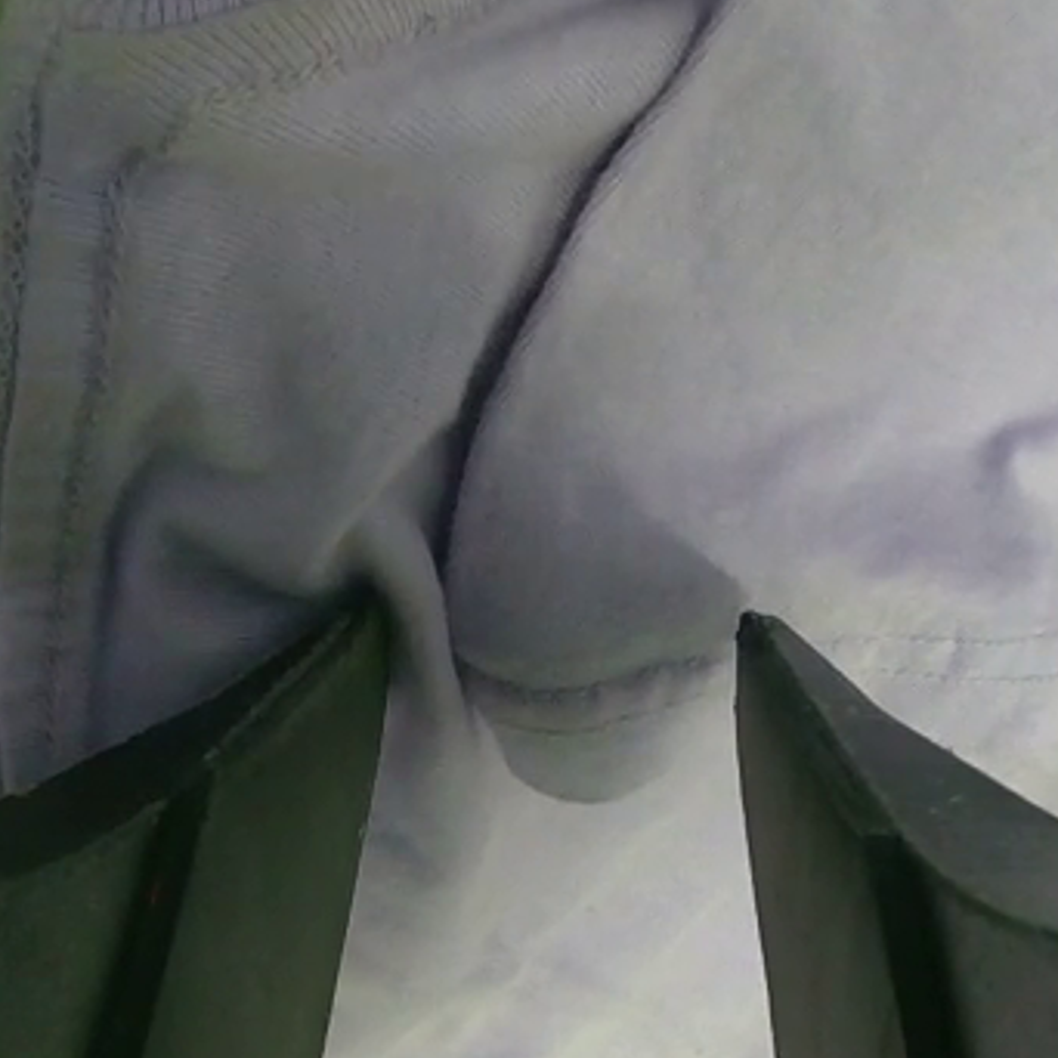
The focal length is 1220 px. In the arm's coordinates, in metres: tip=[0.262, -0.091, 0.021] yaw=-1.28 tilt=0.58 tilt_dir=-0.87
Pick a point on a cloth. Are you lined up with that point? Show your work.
Cloth: pixel (901, 196)
Going straight down, the gripper lands at: (529, 599)
Error right in the image: about 0.050 m
Error up in the image: about 0.045 m
Image right, in the arm's axes = (cos(yaw), sin(yaw)) = (cos(-1.28), sin(-1.28)) = (0.287, -0.958)
Image up, in the arm's axes = (-sin(yaw), cos(yaw)) = (0.958, 0.287)
Move = error right * image right + error up * image up = 0.050 * (0.287, -0.958) + 0.045 * (0.958, 0.287) = (0.057, -0.035) m
Goal = tip + move = (0.262, -0.091) + (0.057, -0.035) = (0.319, -0.126) m
Length of the move = sqrt(0.057^2 + (-0.035)^2) = 0.067 m
Lined up (within 0.02 m)? 0.067 >= 0.02, so no
